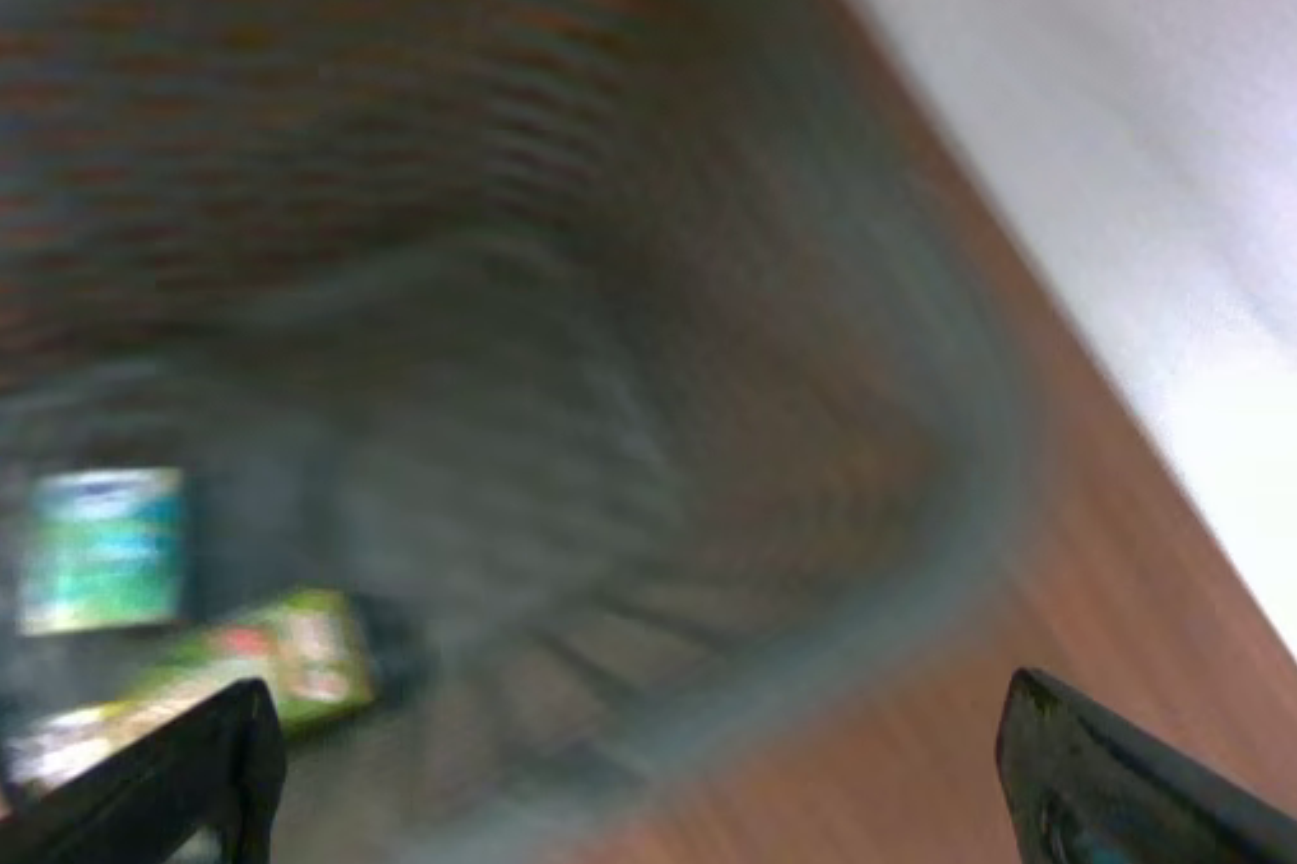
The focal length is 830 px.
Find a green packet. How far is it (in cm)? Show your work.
Pixel: (103, 564)
Edge pixels: (101, 470), (101, 628)
Apparent size = 628 - 470 = 158 px
True size ~ 7.9 cm
Distance = focal length * true size / apparent size = 830 * 7.9 / 158 = 41.5 cm
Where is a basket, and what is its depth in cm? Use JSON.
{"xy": [449, 248], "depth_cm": 48.8}
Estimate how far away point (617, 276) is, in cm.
53.7
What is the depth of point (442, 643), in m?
0.430
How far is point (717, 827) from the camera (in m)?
0.469
